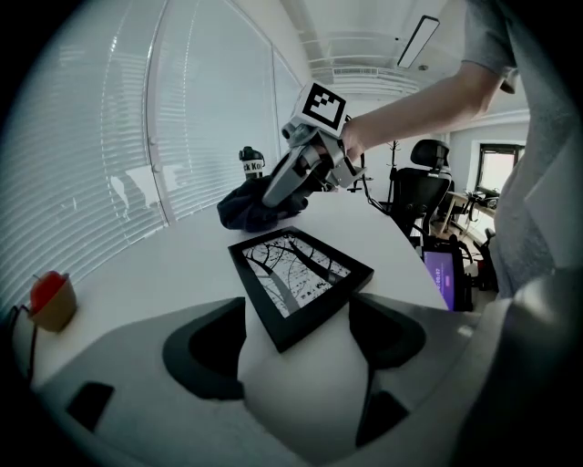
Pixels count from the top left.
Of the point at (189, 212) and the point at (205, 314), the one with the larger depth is the point at (189, 212).
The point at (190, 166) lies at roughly 46 cm from the camera.
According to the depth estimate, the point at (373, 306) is 7 cm from the camera.
